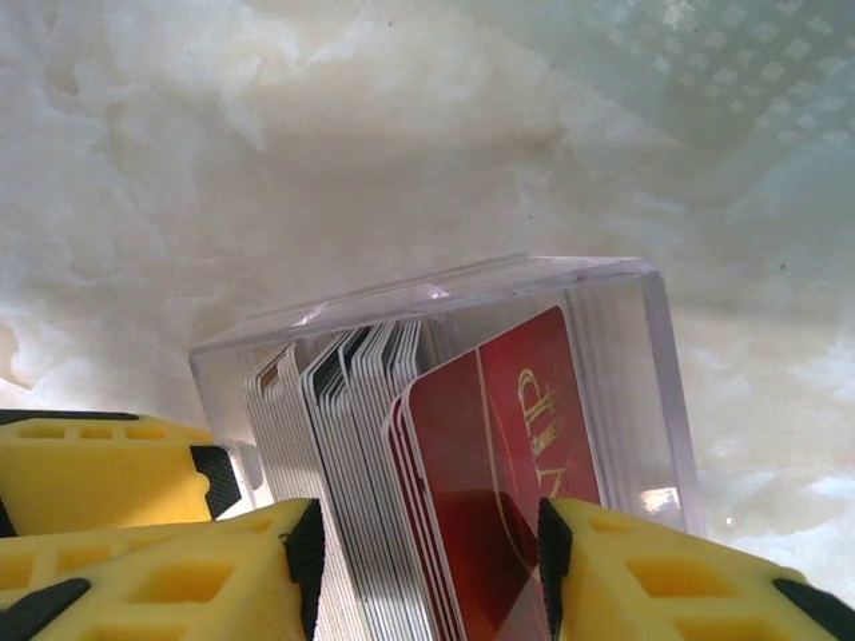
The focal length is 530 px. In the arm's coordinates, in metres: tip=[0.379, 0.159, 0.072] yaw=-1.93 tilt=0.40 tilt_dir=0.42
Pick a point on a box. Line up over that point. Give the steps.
Box: at (612, 299)
Going straight down, the gripper lands at: (431, 524)
Gap right in the picture ≈ 0.031 m
Gap up in the picture ≈ 0.034 m
Picture right, in the arm's axes = (cos(yaw), sin(yaw)) = (cos(-1.93), sin(-1.93)) = (-0.352, -0.936)
Picture up, in the arm's axes = (-sin(yaw), cos(yaw)) = (0.936, -0.352)
Move = gap right · picture right + gap up · picture up = 0.031 · (-0.352, -0.936) + 0.034 · (0.936, -0.352) = (0.021, -0.041) m
Goal = tip + move = (0.379, 0.159) + (0.021, -0.041) = (0.400, 0.118) m
Distance to move = √(0.021² + (-0.041)²) = 0.046 m
Lined up to begin with (within 0.02 m)? 0.046 ≥ 0.02, so no
